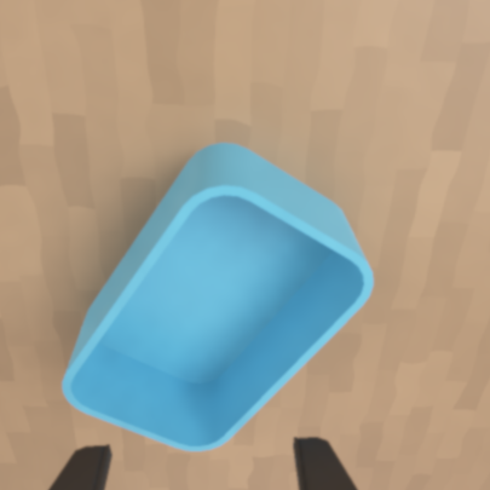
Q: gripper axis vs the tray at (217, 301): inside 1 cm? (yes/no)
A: No
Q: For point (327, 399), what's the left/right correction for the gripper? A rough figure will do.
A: 5 cm to the right
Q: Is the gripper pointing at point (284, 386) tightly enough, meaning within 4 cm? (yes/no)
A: No
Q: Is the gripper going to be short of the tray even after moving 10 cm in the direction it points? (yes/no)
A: No
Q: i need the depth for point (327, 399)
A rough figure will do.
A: 22 cm
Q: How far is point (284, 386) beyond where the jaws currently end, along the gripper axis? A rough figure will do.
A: 8 cm
